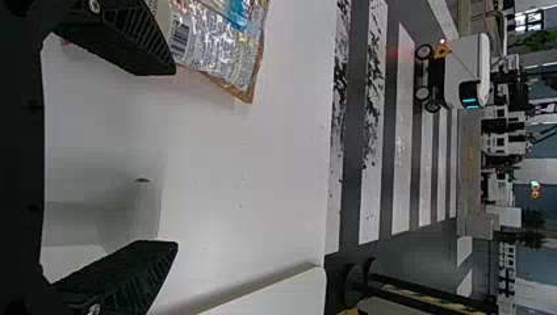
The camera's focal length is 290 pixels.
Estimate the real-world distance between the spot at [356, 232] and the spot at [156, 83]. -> Roughly 220.9 centimetres
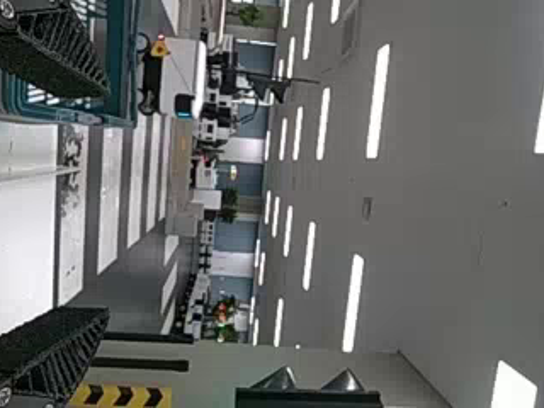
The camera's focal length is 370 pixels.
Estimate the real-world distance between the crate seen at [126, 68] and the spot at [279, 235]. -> Roughly 953.6 centimetres
